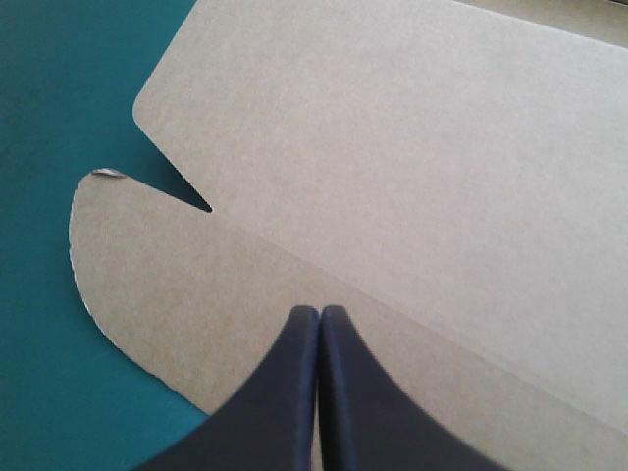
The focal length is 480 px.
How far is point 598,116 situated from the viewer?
0.260 meters

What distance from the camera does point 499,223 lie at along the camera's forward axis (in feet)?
0.854

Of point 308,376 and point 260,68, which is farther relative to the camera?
point 260,68

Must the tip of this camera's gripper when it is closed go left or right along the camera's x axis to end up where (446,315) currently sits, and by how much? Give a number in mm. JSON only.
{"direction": "right", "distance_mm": 69}

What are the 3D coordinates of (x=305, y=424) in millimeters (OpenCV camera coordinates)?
(-1, 31, 71)

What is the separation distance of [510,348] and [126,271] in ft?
0.763

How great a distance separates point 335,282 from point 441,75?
0.453 ft

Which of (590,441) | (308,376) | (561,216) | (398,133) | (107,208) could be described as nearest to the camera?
(308,376)

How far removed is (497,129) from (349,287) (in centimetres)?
12.1

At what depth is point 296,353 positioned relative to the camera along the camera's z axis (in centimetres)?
9.3

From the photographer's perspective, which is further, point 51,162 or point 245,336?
point 51,162

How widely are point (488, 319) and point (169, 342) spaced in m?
0.182

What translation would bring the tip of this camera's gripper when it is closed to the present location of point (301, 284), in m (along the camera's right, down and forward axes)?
(-0.008, 0.009, 0.159)

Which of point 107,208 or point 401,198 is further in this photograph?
point 107,208

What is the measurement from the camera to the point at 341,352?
0.308ft

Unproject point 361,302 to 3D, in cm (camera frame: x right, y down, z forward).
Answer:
(2.7, 5.0, 26.7)

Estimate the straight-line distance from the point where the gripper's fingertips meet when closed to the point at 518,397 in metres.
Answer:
0.159

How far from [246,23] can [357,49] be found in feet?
0.278

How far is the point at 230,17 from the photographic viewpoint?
344 millimetres

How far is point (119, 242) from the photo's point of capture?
32.4cm

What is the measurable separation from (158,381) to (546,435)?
204 millimetres

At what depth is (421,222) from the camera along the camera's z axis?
271 millimetres

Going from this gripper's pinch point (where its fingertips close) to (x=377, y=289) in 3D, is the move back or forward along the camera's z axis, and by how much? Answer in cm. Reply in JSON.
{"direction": "forward", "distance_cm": 14.5}

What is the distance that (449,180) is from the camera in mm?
273

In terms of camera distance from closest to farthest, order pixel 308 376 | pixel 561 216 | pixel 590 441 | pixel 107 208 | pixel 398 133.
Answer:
pixel 308 376
pixel 590 441
pixel 561 216
pixel 398 133
pixel 107 208

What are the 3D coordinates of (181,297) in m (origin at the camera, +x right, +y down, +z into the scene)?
(-0.083, 0.054, 0.306)

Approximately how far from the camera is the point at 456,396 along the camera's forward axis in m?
0.242
